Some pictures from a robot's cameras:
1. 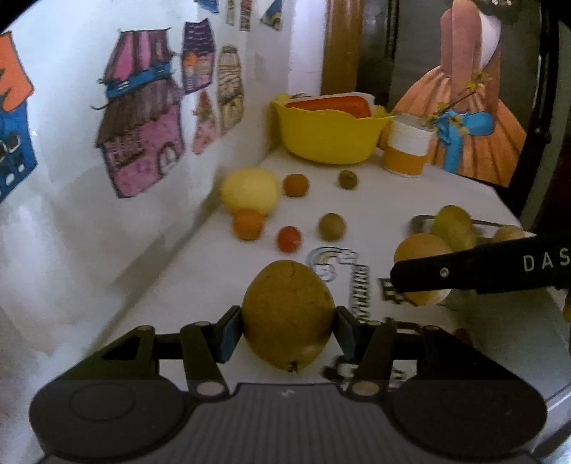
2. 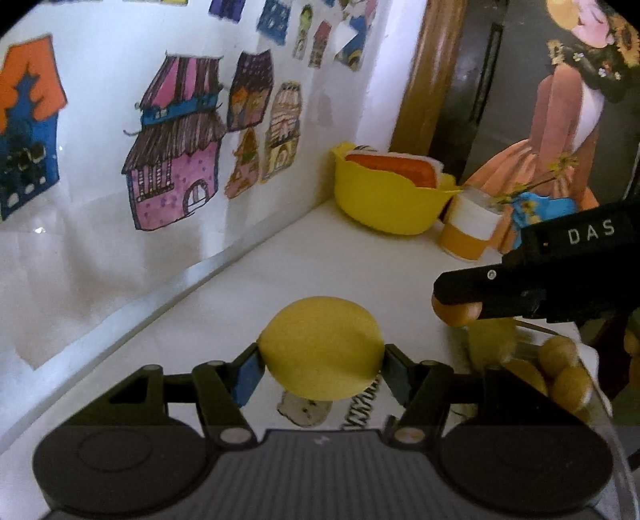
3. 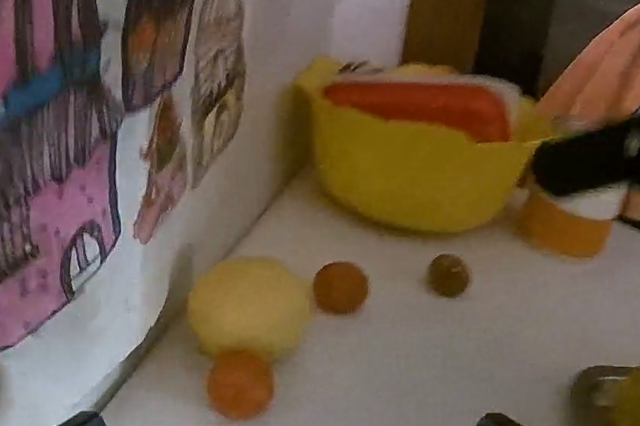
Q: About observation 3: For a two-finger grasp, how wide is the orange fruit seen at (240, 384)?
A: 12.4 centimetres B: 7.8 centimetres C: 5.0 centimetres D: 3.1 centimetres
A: D
